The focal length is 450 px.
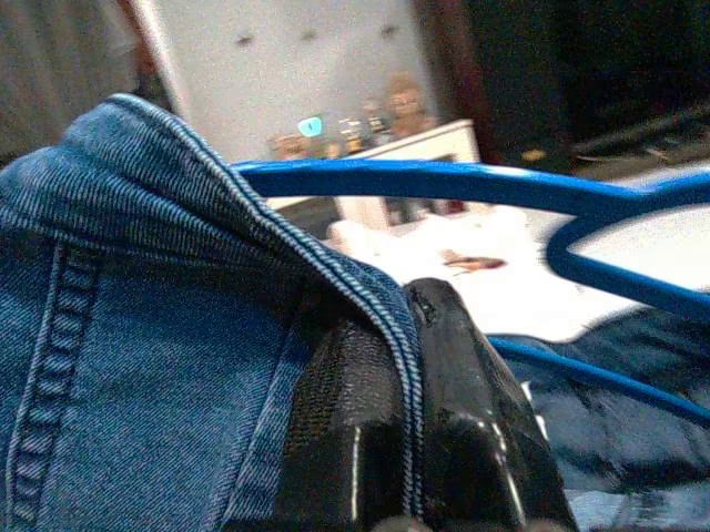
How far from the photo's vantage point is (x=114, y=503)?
93mm

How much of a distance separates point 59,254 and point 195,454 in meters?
0.049

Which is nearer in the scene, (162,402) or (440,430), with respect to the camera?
(440,430)

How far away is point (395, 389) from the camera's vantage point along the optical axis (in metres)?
0.061

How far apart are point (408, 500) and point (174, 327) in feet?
0.193

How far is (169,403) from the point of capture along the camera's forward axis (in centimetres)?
9.5

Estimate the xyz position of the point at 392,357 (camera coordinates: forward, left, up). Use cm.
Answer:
(6.5, -0.5, -1.3)

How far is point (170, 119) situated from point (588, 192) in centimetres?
7.3

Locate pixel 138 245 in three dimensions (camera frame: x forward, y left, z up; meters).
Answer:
(0.086, 0.042, 0.004)

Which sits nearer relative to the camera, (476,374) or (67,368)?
(476,374)

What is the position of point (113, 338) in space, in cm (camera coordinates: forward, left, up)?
(9.4, 5.1, -1.5)

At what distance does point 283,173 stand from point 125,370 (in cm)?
5.5

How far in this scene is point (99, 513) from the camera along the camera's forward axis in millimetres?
93

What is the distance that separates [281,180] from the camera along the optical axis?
78 mm

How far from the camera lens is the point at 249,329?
93mm

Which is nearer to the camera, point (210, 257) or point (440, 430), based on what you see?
point (440, 430)

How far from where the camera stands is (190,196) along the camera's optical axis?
0.077m

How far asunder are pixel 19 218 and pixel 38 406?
39 millimetres

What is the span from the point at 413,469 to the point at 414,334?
1.9 cm

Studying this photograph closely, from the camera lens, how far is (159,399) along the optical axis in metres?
0.095

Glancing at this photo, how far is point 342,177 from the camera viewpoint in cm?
7.5
